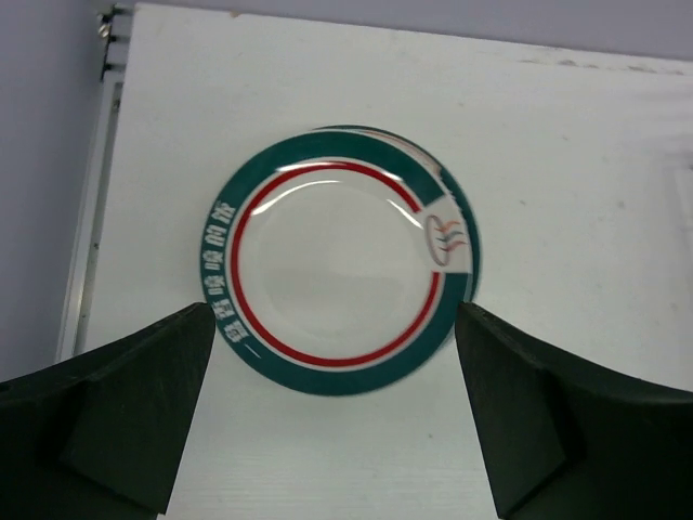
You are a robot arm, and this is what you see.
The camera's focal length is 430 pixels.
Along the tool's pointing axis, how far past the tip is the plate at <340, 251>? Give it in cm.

15.0 cm

